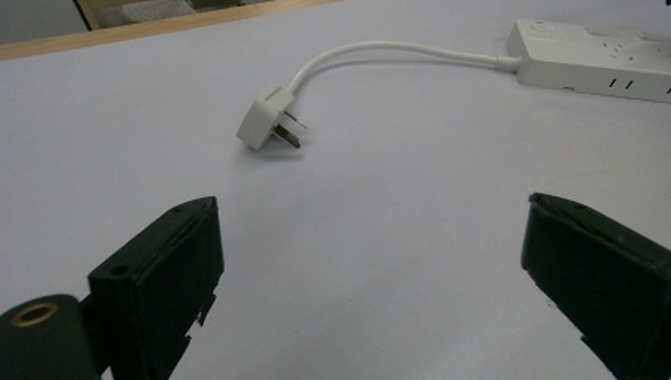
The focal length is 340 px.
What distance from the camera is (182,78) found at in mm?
291

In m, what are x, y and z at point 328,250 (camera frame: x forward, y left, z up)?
(0.180, 0.004, -0.032)

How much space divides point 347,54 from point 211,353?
277 millimetres

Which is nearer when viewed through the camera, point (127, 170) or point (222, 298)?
point (222, 298)

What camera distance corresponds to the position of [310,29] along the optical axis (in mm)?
364

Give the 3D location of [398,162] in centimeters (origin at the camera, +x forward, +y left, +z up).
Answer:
(22.8, -4.1, 1.9)

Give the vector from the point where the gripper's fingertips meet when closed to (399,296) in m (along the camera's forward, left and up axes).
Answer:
(0.050, -0.021, -0.043)

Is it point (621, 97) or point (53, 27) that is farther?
point (53, 27)

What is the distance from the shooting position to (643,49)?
0.975 ft

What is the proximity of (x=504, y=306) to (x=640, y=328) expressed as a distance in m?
0.106

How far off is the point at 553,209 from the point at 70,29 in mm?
1461

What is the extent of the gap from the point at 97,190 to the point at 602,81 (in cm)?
38.4

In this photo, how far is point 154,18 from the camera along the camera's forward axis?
155.2 centimetres

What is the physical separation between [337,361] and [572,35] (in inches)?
13.73

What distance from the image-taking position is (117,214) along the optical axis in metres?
0.192

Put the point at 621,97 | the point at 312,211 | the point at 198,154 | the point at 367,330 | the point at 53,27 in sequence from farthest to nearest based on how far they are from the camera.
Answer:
the point at 53,27
the point at 621,97
the point at 198,154
the point at 312,211
the point at 367,330

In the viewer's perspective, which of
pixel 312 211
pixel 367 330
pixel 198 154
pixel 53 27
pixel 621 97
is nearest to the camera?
pixel 367 330

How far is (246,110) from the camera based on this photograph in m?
0.262

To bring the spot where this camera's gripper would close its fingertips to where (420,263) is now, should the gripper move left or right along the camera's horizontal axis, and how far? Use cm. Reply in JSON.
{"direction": "right", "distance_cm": 3.4}

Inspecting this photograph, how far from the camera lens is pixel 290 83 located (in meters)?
0.270

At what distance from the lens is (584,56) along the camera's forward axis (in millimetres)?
288

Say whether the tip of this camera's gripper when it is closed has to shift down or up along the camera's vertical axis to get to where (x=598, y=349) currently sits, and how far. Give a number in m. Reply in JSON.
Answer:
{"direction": "down", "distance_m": 0.026}

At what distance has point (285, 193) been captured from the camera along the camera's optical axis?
20.6 cm

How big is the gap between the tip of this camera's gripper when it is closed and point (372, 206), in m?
0.088

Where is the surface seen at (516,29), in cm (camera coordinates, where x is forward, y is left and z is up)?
(32.5, -17.2, 15.3)
